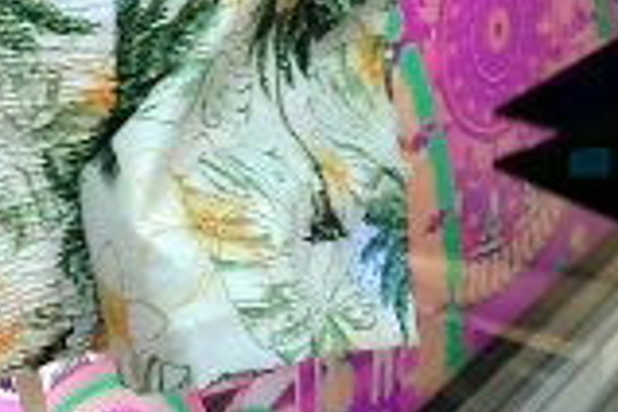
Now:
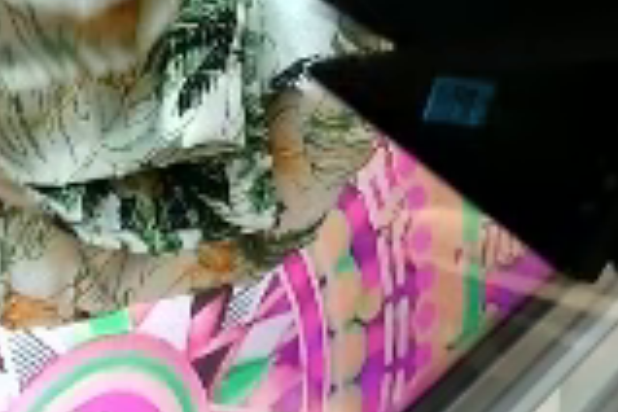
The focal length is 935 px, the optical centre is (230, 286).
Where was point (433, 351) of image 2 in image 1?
[415, 391]
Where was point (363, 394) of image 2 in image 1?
out of view
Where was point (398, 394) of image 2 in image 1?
out of view
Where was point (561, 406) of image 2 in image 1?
out of view
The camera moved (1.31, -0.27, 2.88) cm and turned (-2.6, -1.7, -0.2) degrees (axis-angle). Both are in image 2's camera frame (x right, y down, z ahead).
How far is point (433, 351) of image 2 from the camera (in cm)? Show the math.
In image 1: (415, 391)
Lens distortion: small
Without the rotation = (415, 391) rotated by (2.6, 1.7, 0.2) degrees = (443, 349)
Shift in x = 443 - 433 = 10 px
Pixels from centre = 443 - 230 = 213 px
Depth = (focal length · move right - pixels from centre · move ahead) / shift = (935 · 1.31 - 213 · 2.88) / 10 = (1224.85 - 613.44) / 10 = 611.41 / 10 = 61.1 cm
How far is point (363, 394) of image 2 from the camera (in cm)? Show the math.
In image 1: out of view, so can't triangulate
Depth by eye ≈ 55.5 cm
